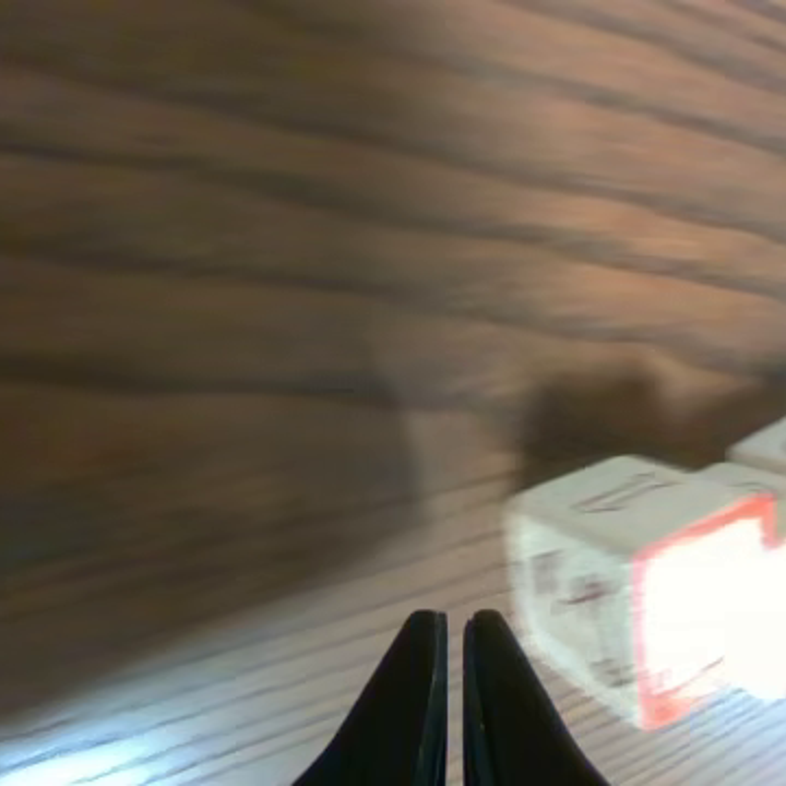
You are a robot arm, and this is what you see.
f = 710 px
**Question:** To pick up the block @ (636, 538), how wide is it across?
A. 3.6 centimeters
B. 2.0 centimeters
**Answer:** A

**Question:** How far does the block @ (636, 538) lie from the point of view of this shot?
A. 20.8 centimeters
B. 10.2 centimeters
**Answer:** B

